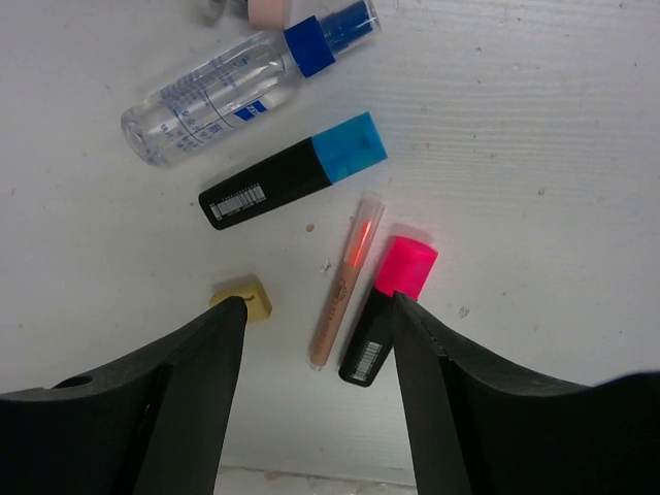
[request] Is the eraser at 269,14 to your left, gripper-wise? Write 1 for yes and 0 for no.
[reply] 1
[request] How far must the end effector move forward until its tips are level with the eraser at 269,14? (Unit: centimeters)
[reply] 11.2 cm
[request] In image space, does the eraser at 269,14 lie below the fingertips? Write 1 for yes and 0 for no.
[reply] 0
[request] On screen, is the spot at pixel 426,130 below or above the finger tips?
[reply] above
